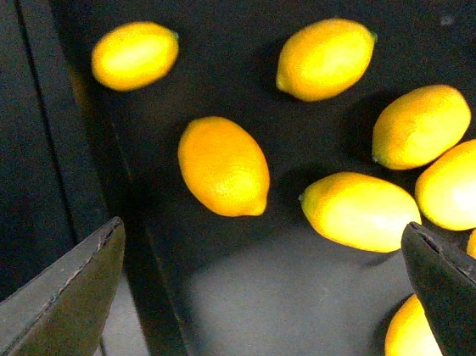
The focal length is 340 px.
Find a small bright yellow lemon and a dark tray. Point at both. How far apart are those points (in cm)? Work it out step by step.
Small bright yellow lemon: pixel (222, 163), depth ≈ 23.8 cm
Dark tray: pixel (224, 286), depth ≈ 25.7 cm
Offset in the image plane ≈ 9.4 cm
Depth offset = 25.7 − 23.8 = 1.9 cm
Distance = √(offset in the image plane² + depth offset²) = √(9.4² + 1.9²) = 9.6 cm
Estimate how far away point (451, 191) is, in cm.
23.3
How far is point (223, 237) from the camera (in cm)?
26.9
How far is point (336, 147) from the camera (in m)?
0.28
